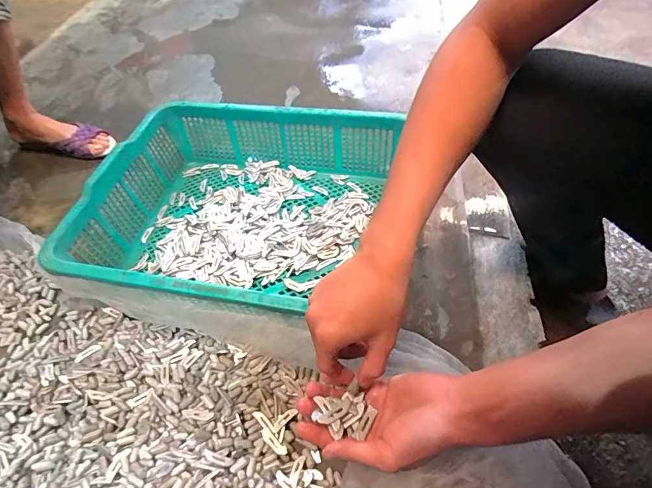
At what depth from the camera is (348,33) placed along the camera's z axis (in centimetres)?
110.6

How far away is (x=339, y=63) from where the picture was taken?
0.987 m

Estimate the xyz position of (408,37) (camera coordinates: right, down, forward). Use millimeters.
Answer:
(227, -564, 1055)

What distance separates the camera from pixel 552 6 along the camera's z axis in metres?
0.289

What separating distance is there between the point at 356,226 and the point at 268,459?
354 mm

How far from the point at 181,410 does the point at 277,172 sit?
0.436 metres

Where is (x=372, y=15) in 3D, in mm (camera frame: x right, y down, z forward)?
(140, -693, 1172)

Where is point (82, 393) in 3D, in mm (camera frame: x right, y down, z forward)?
(-305, 188, 482)

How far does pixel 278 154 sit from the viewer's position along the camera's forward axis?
0.723m

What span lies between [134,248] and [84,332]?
0.504 feet

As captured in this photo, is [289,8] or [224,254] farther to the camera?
[289,8]

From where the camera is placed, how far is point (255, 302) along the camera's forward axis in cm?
44.2

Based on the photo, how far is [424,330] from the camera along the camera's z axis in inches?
20.86

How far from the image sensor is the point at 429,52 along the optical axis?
3.266ft

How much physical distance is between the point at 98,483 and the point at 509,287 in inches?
22.28

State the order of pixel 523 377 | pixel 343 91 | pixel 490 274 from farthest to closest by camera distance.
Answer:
pixel 343 91
pixel 490 274
pixel 523 377

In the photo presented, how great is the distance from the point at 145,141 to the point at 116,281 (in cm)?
30.5

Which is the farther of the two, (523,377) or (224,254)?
(224,254)

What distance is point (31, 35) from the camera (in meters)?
1.615

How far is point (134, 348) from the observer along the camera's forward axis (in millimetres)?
516

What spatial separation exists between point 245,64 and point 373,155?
564 mm

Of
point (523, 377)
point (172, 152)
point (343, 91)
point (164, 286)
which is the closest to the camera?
point (523, 377)

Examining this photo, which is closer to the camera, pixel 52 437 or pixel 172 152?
pixel 52 437
